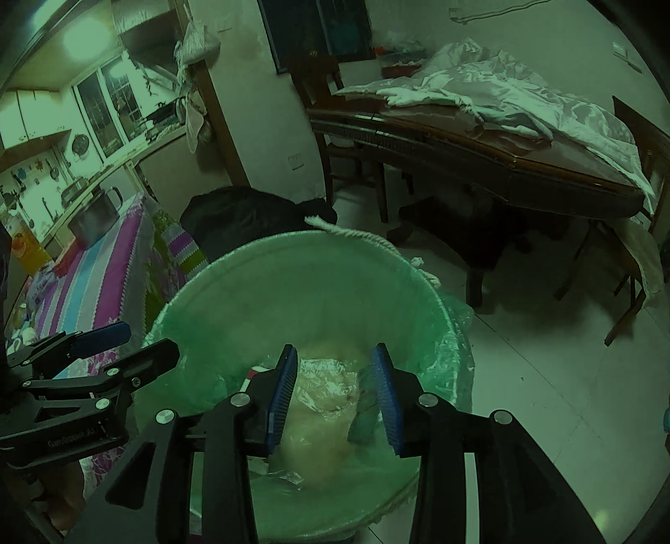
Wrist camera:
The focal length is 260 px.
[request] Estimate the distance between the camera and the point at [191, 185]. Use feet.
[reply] roughly 4.6 feet
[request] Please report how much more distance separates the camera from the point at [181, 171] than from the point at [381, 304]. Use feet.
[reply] roughly 3.5 feet
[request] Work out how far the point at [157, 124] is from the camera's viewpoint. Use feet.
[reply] roughly 4.6 feet
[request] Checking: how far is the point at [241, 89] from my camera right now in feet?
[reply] roughly 3.3 feet
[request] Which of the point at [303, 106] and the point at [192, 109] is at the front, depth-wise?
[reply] the point at [192, 109]
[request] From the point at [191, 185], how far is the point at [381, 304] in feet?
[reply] roughly 5.4 feet
